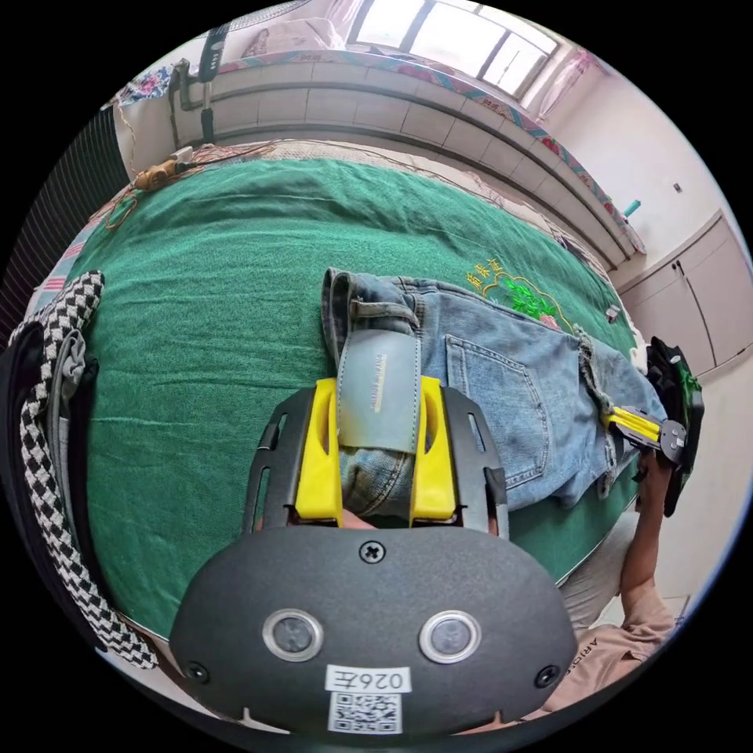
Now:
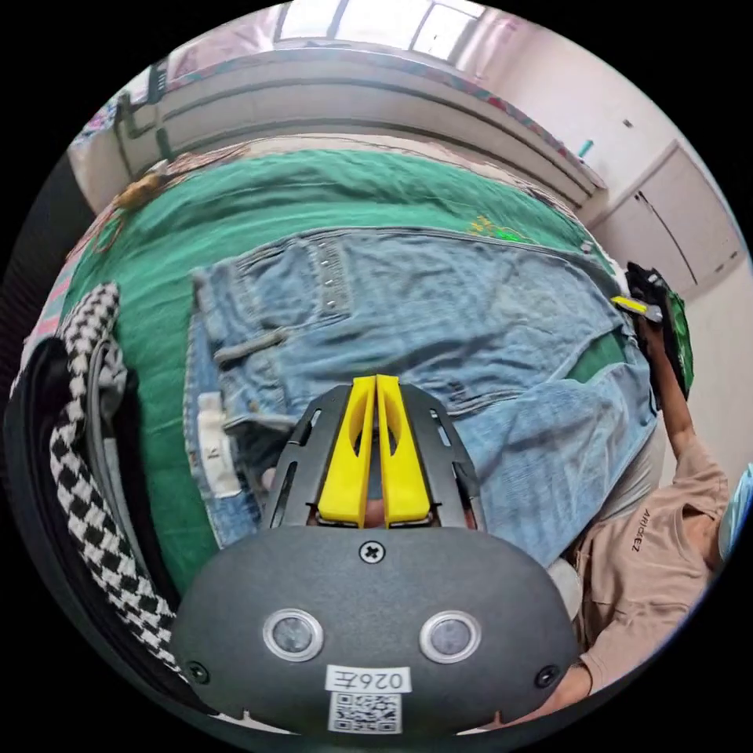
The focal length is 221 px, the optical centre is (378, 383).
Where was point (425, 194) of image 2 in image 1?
[431, 225]
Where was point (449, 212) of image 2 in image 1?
[453, 248]
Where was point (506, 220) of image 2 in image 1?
[523, 268]
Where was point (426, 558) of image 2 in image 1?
on the gripper
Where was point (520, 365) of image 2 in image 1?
hidden
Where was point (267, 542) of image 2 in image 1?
on the gripper
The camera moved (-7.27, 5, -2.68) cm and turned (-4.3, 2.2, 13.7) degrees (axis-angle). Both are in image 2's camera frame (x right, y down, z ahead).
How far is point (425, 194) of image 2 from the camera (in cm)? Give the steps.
In image 1: (431, 225)
Lens distortion: too large to triangulate
Depth by eye ≈ 29.2 cm
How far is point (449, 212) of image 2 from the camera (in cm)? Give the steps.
In image 1: (453, 248)
Lens distortion: too large to triangulate
Depth by eye ≈ 30.1 cm
